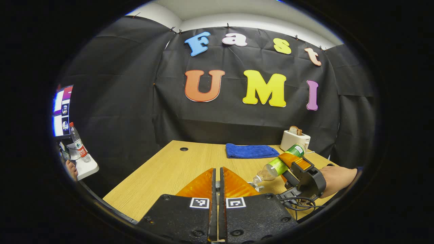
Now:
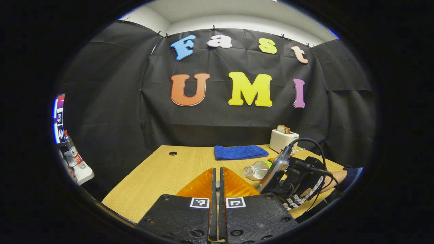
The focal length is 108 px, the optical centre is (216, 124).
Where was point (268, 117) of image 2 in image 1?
[281, 117]
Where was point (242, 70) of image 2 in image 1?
[257, 69]
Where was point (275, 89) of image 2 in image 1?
[289, 90]
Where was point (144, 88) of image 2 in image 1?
[158, 82]
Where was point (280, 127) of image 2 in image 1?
[292, 128]
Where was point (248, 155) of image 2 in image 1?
[259, 155]
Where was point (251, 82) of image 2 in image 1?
[266, 82]
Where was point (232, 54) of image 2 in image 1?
[247, 53]
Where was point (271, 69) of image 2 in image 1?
[285, 70]
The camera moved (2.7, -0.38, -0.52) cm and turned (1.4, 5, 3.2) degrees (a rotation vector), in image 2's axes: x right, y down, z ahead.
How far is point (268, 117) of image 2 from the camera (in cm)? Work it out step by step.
Same point in image 1: (281, 117)
Lens distortion: too large to triangulate
Depth ~ 75.1 cm
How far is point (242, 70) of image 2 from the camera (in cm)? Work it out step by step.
Same point in image 1: (257, 69)
Lens distortion: too large to triangulate
Depth ~ 74.0 cm
